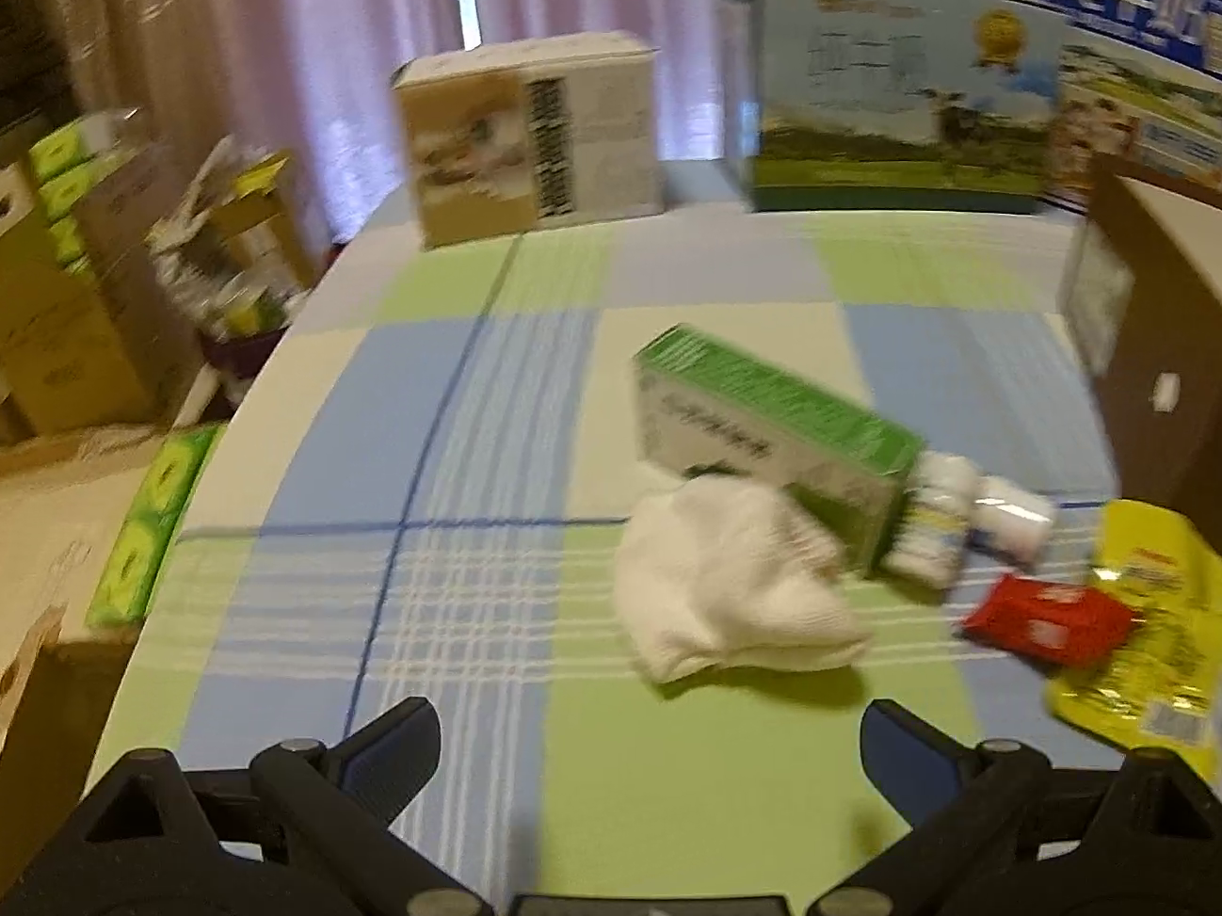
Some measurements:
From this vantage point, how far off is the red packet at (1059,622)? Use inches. 8.4 inches.
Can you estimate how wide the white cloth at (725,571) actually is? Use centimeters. 7.8 centimeters.
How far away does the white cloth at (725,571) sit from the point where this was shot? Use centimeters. 20.1 centimeters.
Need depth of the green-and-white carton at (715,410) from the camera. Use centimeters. 26.1 centimeters.
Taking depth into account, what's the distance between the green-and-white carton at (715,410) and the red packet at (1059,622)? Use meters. 0.148 meters.
